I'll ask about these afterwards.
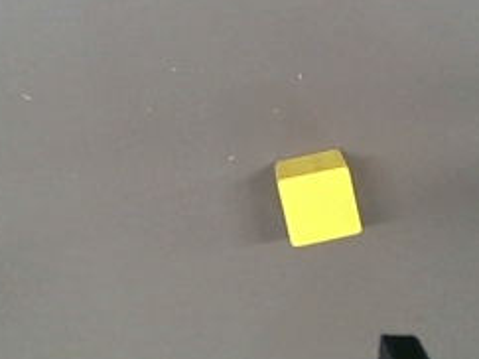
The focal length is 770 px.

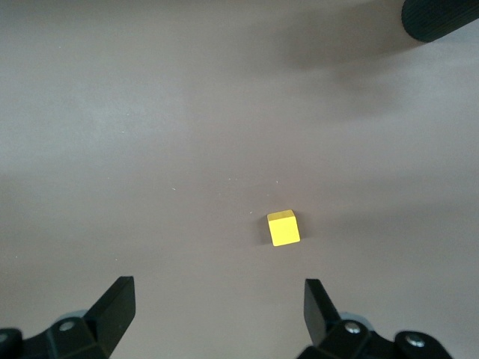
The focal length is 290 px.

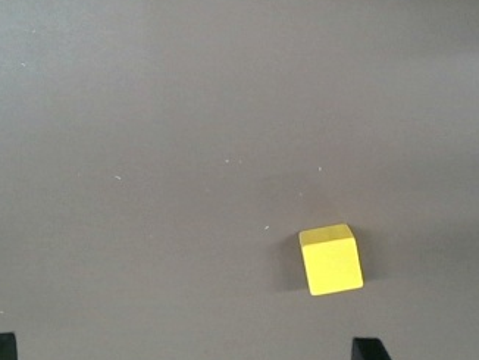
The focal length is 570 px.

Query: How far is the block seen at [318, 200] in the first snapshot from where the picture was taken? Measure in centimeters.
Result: 51.7
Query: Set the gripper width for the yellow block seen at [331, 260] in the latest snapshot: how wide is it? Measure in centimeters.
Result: 5.2
